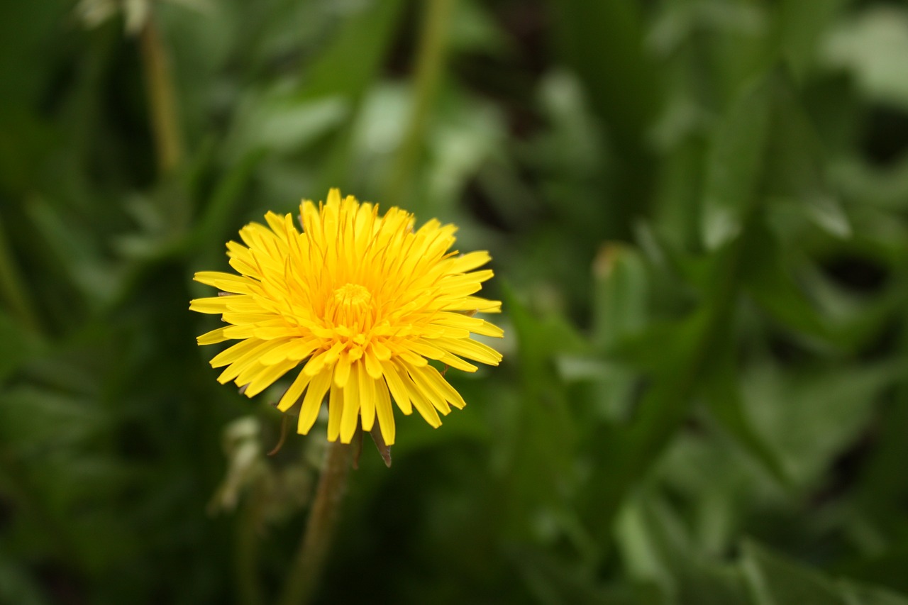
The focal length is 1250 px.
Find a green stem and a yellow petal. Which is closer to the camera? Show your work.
Green stem: pixel (161, 98), depth ≈ 23.9 cm
Yellow petal: pixel (312, 401), depth ≈ 16.2 cm
Compare the depths: 16.2 < 23.9
Closer: yellow petal
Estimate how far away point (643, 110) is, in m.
0.309
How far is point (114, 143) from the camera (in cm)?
28.2
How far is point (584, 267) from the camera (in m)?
0.318
